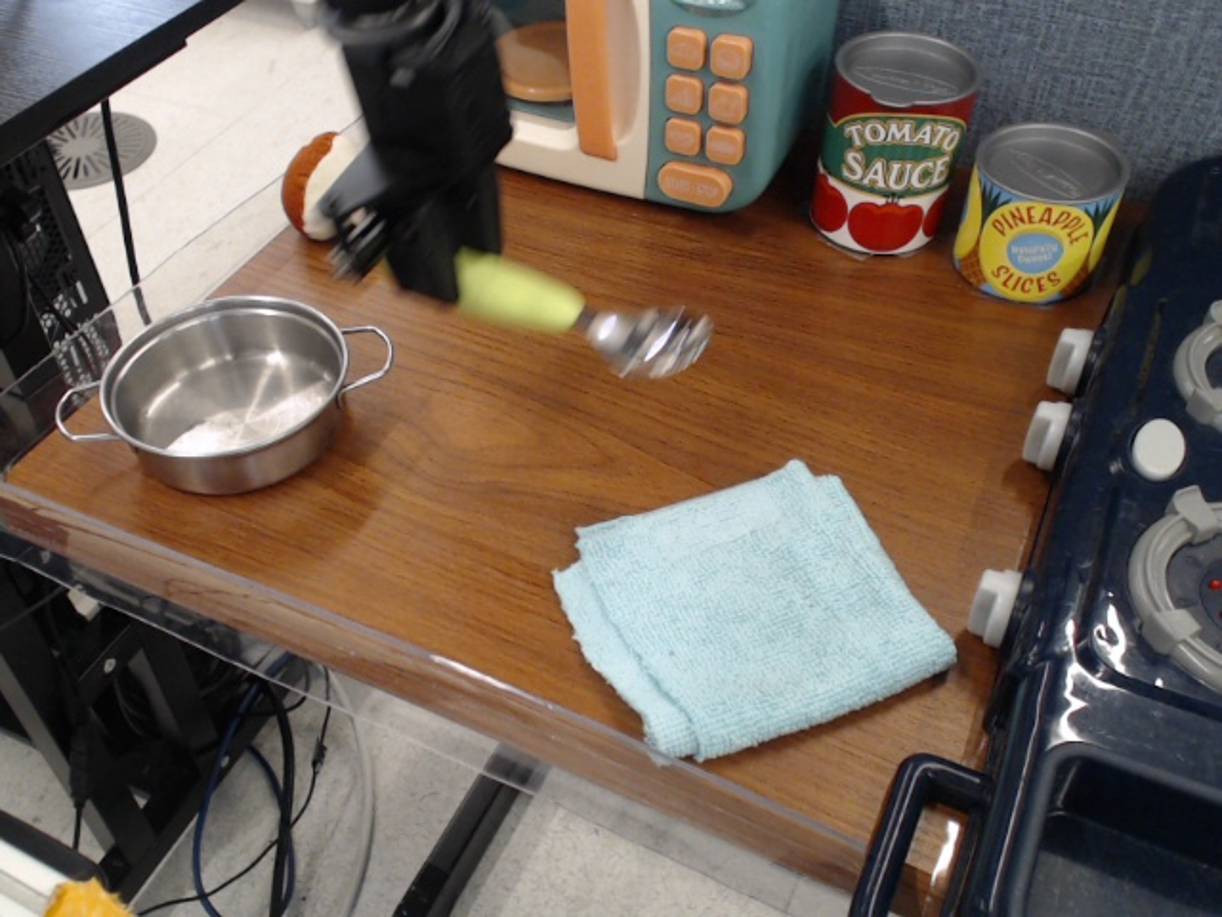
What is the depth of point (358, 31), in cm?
37.0
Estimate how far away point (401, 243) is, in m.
0.419
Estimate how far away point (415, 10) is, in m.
0.369
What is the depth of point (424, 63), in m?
0.367
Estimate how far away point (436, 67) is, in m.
0.365
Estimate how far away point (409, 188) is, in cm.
42.0
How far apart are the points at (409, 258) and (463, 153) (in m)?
0.064
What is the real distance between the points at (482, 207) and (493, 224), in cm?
0.9
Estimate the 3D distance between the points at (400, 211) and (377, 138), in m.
0.026
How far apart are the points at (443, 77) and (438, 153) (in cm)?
3.2
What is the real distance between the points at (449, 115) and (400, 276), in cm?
8.4
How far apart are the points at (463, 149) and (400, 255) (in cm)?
6.8
